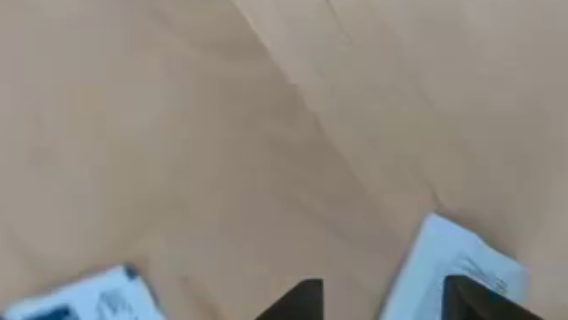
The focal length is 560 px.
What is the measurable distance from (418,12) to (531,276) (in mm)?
81

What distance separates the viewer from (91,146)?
0.566 ft

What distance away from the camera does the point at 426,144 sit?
15.2cm

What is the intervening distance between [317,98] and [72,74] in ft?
0.24

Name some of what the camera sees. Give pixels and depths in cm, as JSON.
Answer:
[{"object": "white packet", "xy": [421, 293], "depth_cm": 16.1}]

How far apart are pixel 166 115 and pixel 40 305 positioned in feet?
0.27

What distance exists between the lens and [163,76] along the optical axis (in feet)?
0.54

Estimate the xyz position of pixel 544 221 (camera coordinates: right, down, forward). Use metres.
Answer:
(0.074, 0.017, 0.150)

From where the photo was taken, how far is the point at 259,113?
0.16 metres

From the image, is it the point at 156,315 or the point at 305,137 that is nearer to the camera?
the point at 305,137

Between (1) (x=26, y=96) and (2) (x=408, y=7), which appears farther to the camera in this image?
(1) (x=26, y=96)

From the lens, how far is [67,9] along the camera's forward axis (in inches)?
6.48

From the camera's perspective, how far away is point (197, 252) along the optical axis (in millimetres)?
173

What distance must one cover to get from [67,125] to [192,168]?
40 mm

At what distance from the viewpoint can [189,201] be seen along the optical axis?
170mm

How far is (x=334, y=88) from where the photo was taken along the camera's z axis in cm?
15.4

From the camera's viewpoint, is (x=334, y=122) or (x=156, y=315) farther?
(x=156, y=315)

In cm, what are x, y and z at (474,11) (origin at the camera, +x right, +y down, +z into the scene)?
(5.0, -3.8, 14.3)
